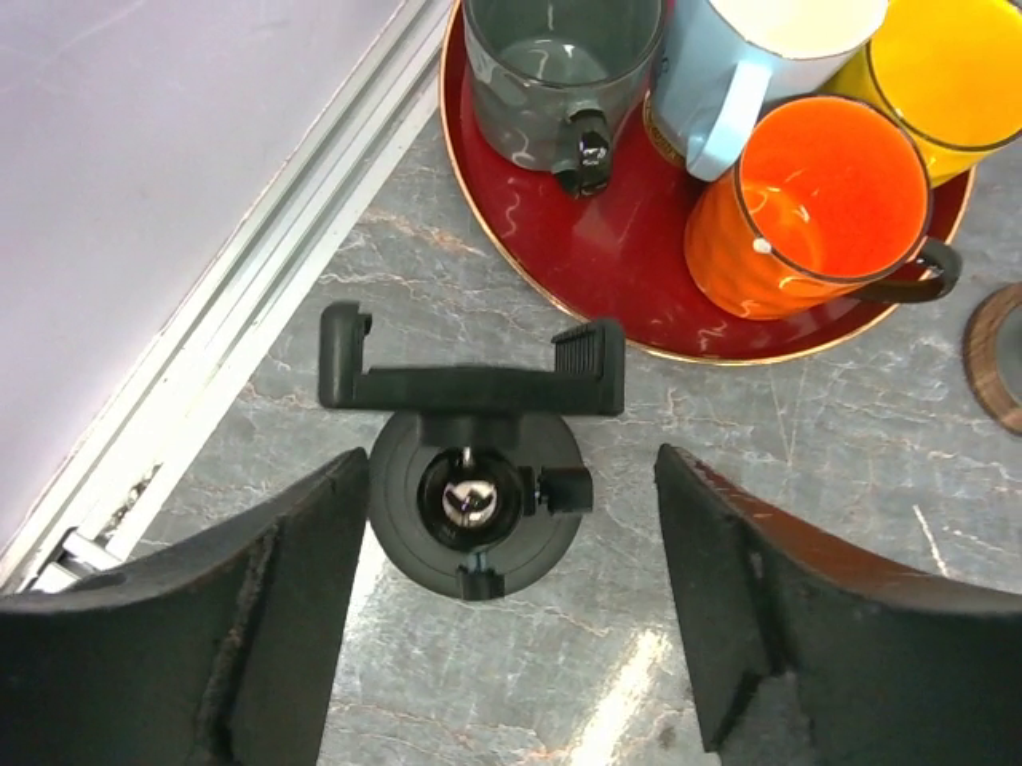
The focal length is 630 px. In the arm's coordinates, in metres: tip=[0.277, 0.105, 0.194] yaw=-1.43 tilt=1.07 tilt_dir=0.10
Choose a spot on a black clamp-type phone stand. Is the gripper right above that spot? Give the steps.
Black clamp-type phone stand: at (481, 501)
Where the gripper would land: (511, 466)
Offset right in the picture ≈ -0.008 m
Offset up in the picture ≈ -0.008 m
Picture right, in the arm's axes = (cos(yaw), sin(yaw)) = (cos(-1.43), sin(-1.43)) = (0.140, -0.990)
Picture up, in the arm's axes = (-sin(yaw), cos(yaw)) = (0.990, 0.140)
Move = offset right × picture right + offset up × picture up = -0.008 × (0.140, -0.990) + (-0.008) × (0.990, 0.140) = (-0.009, 0.007) m
Goal = tip + move = (0.277, 0.105) + (-0.009, 0.007) = (0.268, 0.112) m
Length of the move = √((-0.009)² + 0.007²) = 0.011 m
Lined up (within 0.02 m)? 0.011 < 0.02, so yes
